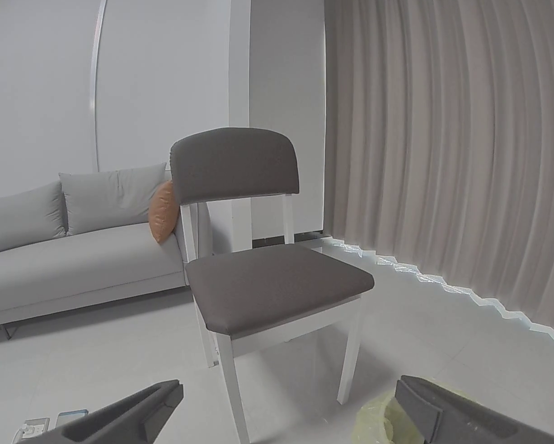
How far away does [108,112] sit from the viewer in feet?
4.750

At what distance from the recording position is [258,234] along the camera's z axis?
7.034 ft

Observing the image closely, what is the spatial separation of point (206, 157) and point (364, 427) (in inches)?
29.03

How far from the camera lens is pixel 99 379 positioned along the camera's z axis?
0.620 metres

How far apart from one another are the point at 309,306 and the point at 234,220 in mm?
952

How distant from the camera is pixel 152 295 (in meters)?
1.293

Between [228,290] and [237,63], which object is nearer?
[228,290]

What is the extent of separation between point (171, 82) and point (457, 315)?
7.982 feet

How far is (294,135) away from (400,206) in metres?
1.163

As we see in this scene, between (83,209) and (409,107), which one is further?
(409,107)

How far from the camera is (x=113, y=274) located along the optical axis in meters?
0.958

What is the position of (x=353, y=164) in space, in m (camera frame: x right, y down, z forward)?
(0.681, -0.526, 2.063)

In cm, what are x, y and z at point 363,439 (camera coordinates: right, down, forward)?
(16.0, 38.7, 29.5)

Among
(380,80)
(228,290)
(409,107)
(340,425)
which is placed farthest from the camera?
(380,80)

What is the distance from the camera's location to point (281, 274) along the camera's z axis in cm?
51.9

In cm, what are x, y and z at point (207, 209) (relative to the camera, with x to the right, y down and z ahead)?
(-35.2, -6.8, 118.2)

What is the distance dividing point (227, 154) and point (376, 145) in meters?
1.564

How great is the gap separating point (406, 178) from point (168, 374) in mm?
1880

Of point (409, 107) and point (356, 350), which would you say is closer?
point (356, 350)

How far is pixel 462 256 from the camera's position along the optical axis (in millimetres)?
1249

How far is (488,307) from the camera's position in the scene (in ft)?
3.404

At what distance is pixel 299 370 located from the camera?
0.724 m

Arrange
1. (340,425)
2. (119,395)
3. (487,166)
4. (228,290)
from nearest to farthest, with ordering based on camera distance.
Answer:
(228,290)
(340,425)
(119,395)
(487,166)
